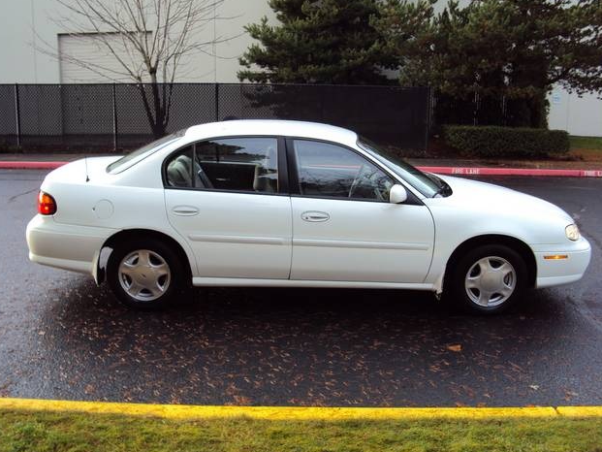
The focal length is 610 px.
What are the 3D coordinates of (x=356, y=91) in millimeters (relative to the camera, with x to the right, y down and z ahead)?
(1606, -3903, 17827)

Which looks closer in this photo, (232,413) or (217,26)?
(232,413)

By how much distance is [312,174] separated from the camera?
4.89 metres

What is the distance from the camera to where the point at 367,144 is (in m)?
5.33

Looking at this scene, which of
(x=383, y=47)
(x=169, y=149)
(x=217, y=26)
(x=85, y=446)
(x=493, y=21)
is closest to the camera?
(x=85, y=446)

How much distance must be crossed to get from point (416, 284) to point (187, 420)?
7.57 ft

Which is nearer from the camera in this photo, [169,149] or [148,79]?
[169,149]

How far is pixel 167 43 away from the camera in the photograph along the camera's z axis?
21957 mm

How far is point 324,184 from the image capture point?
4.87 meters

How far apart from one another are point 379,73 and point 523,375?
1764cm

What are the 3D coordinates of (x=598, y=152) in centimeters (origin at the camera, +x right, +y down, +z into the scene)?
(920, -226, 1895)

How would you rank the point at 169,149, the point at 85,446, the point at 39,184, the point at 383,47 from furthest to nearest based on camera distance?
the point at 383,47
the point at 39,184
the point at 169,149
the point at 85,446

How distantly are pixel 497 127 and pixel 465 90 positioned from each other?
156cm

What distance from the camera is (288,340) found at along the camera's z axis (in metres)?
4.50

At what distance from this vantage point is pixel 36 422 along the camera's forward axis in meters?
3.09

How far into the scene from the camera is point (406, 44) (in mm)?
16560

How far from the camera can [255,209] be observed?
4.74 m

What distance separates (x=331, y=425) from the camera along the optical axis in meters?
3.14

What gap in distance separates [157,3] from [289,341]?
19.7m

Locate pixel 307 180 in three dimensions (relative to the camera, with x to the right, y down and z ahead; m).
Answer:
(0.05, -0.36, 4.86)

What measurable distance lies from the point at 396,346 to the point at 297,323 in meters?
0.83

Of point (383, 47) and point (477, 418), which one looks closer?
point (477, 418)

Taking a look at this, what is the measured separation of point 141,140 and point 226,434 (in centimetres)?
1685
